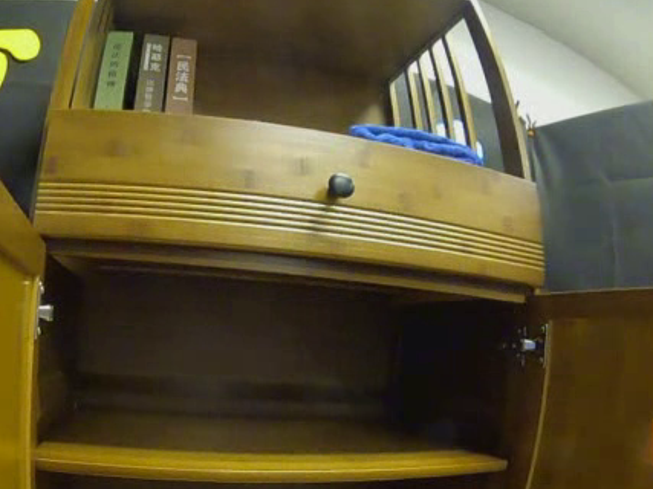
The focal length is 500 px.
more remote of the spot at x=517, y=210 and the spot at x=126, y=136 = spot at x=517, y=210
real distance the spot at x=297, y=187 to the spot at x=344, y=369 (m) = 0.475
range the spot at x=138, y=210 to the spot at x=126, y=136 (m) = 0.088
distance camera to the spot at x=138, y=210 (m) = 0.414
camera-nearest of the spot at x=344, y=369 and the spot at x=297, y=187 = spot at x=297, y=187
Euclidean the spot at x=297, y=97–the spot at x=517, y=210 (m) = 0.556
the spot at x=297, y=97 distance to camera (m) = 0.953
